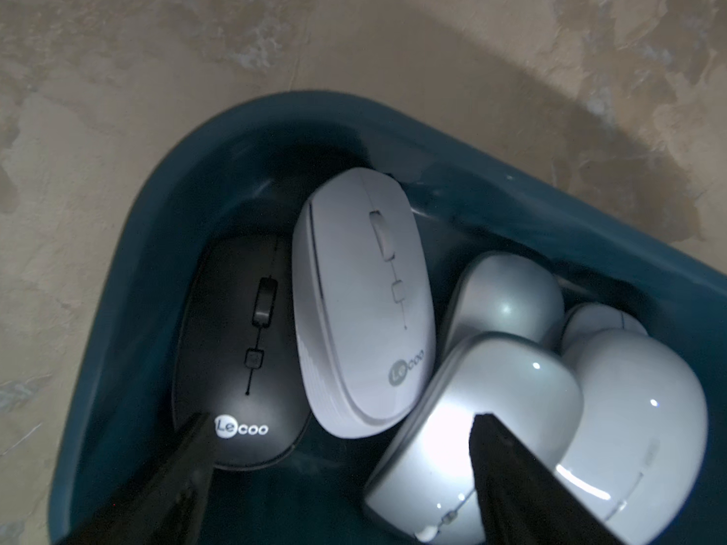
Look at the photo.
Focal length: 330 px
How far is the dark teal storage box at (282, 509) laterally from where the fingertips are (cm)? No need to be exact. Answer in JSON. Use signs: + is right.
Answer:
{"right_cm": -3}
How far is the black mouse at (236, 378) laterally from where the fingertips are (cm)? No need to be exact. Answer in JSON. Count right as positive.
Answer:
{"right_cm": -4}
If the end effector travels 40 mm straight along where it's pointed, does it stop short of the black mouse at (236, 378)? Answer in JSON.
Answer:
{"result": false}
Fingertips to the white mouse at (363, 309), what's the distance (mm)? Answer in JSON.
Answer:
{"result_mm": 33}
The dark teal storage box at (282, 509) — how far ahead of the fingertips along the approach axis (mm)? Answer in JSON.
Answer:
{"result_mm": 20}
